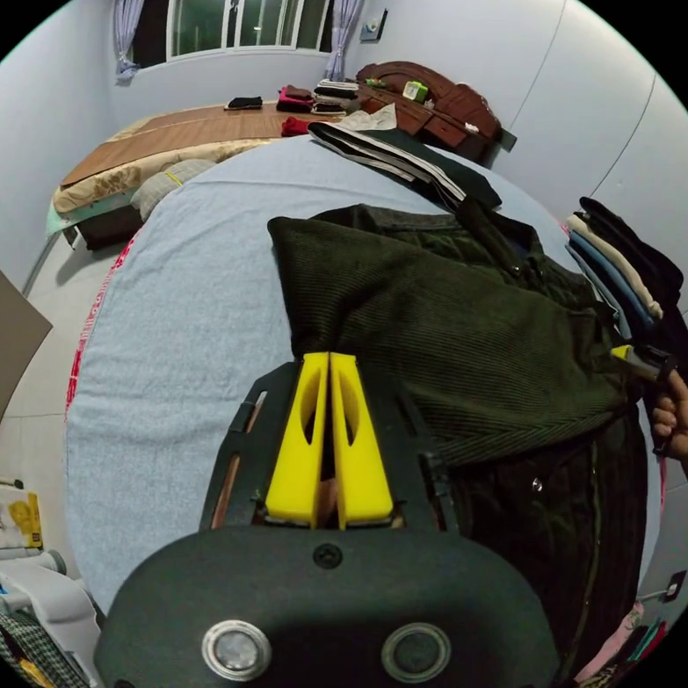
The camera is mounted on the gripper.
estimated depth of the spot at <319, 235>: 8.3in
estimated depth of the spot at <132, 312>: 6.0in
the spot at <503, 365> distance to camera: 7.4in
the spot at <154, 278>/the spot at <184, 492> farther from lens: The spot at <154, 278>
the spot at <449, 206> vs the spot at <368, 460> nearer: The spot at <368, 460>
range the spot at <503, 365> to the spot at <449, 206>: 10.6in
